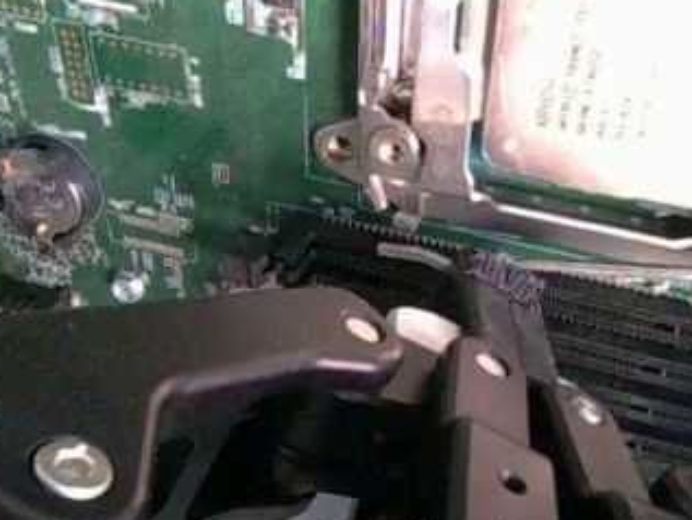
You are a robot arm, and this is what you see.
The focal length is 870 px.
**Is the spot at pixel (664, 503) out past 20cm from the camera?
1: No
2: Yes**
1

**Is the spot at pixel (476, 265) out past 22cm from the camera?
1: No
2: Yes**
1

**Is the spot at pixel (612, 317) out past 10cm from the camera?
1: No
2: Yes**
2

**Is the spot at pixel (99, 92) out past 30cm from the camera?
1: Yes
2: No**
2

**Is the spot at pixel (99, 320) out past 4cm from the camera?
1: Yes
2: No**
1

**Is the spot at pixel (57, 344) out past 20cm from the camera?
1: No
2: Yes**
1

